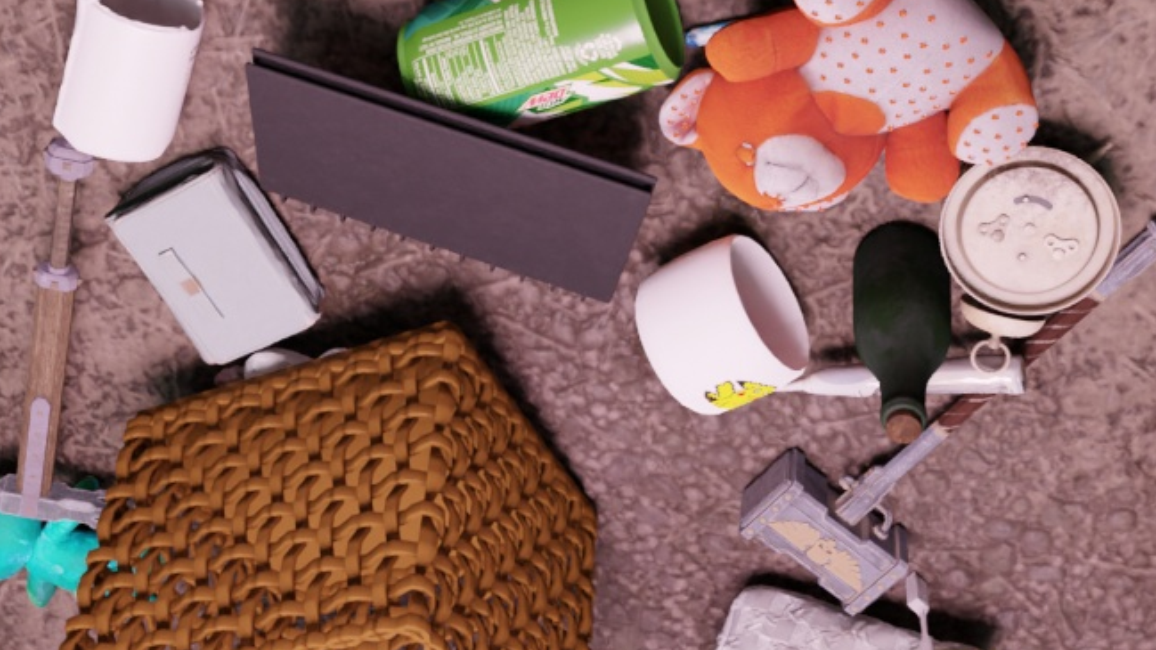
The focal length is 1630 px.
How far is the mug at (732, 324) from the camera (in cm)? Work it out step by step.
Endpoints: (684, 253), (755, 400)
Real size ≈ 9.7 cm
Size in pixels = √((755 - 684)² + (400 - 253)²) = 163 px
Depth = focal length × real size / size in pixels = 1630 × 9.7 / 163 = 97.0 cm
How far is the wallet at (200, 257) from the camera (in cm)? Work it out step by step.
Endpoints: (160, 166), (284, 340)
Real size ≈ 13.8 cm
Size in pixels = √((284 - 160)² + (340 - 166)²) = 214 px
Depth = focal length × real size / size in pixels = 1630 × 13.8 / 214 = 105.1 cm
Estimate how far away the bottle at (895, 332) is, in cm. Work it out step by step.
Endpoints: (901, 219), (901, 444)
Real size ≈ 12.3 cm
Size in pixels = 444 - 219 = 225 px
Depth = focal length × real size / size in pixels = 1630 × 12.3 / 225 = 89.1 cm
